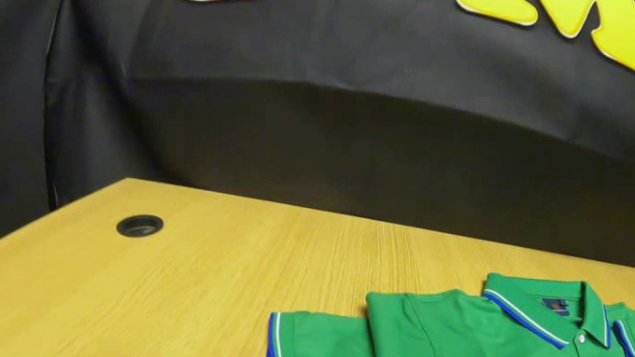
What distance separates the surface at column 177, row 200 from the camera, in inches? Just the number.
14.3
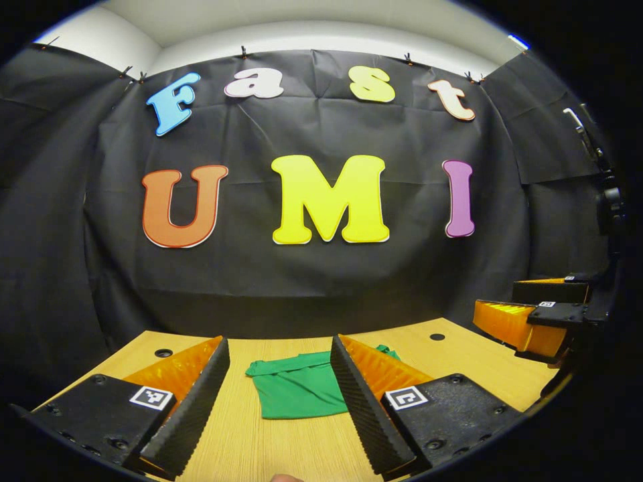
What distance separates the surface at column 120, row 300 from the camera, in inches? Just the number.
18.6
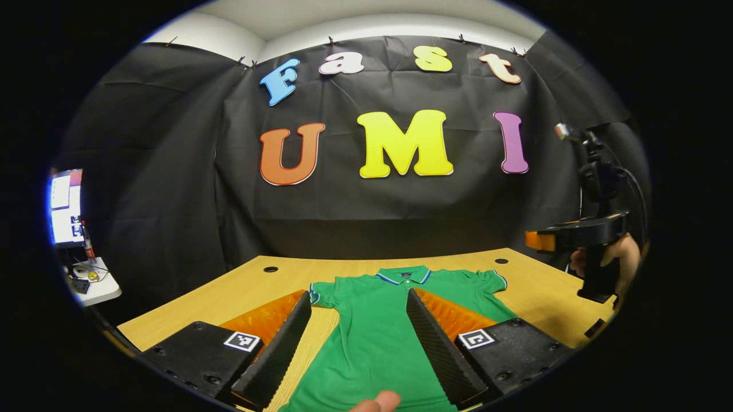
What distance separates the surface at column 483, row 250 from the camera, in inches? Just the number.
25.2
